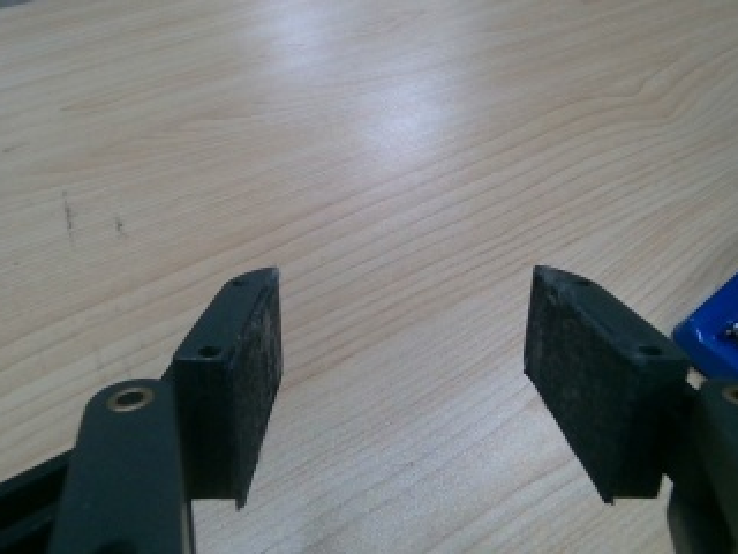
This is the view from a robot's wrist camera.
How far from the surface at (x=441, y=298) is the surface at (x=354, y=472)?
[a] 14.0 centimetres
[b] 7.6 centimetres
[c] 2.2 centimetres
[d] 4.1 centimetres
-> [b]
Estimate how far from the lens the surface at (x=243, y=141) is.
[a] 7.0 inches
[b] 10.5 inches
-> [b]
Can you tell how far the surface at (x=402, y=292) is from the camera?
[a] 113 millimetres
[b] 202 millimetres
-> [b]
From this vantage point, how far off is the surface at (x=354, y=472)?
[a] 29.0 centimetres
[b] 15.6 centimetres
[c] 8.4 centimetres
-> [b]
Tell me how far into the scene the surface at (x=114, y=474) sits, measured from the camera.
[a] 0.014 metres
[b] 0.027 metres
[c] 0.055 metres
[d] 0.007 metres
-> [c]
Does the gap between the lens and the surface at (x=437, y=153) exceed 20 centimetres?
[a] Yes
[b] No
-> [a]
